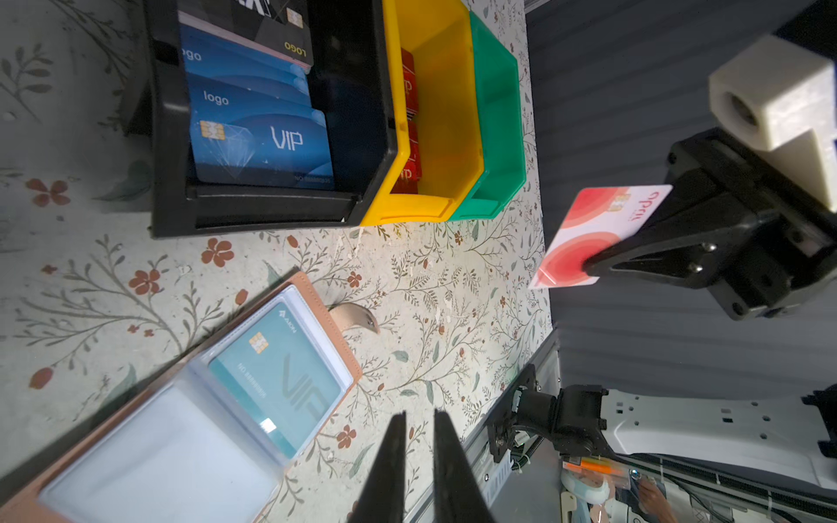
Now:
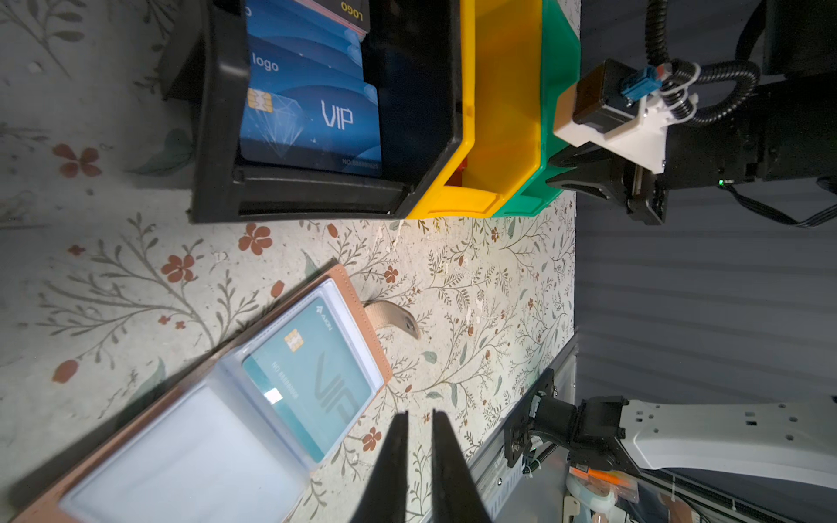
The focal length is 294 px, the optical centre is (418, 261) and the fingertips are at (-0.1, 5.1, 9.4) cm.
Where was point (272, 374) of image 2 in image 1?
[238, 375]
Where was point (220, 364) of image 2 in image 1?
[188, 366]
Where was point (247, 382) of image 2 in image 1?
[214, 383]
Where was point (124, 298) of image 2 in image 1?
[95, 311]
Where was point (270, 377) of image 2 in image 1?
[237, 378]
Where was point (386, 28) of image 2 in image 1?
[329, 61]
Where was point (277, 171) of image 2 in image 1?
[229, 188]
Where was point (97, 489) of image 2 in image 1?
[73, 483]
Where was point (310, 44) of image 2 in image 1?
[257, 80]
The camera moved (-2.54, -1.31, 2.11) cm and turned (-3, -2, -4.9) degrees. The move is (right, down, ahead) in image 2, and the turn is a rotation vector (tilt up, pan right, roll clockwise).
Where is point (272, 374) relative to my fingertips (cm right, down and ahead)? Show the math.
In image 1: (238, 375)
Lens distortion: small
Without the rotation = (238, 375) rotated by (3, 2, 4.9) degrees = (247, 341)
Parallax in y = 341 - 374 = -33 px
Pixels from centre = 341 - 261 = 80 px
Depth = (focal length * move down - pixels from centre * move ahead) / parallax = (294 * (-1.31) - 80 * 2.11) / (-33) = (-385.14 - 168.8) / (-33) = -553.94 / (-33) = 16.8 cm
Right of the camera: about -8.4 cm
Down from the camera: about 6.0 cm
Offset = (right, down, depth) - fingertips = (-8.4, 6.0, 16.8) - (-0.1, 5.1, 9.4) = (-8.3, 0.9, 7.4) cm
Between the fingers? no
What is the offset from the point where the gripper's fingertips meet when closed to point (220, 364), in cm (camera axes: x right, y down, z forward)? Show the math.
In image 1: (188, 366)
Lens distortion: small
Without the rotation = (188, 366) rotated by (3, 2, 4.9) degrees = (200, 328)
Parallax in y = 328 - 364 = -36 px
Pixels from centre = 328 - 261 = 67 px
Depth = (focal length * move down - pixels from centre * move ahead) / parallax = (294 * (-1.31) - 67 * 2.11) / (-36) = (-385.14 - 141.37) / (-36) = -526.51 / (-36) = 14.6 cm
Right of the camera: about -9.8 cm
Down from the camera: about 4.7 cm
Offset = (right, down, depth) - fingertips = (-9.8, 4.7, 14.6) - (-0.1, 5.1, 9.4) = (-9.7, -0.4, 5.2) cm
Between the fingers? no
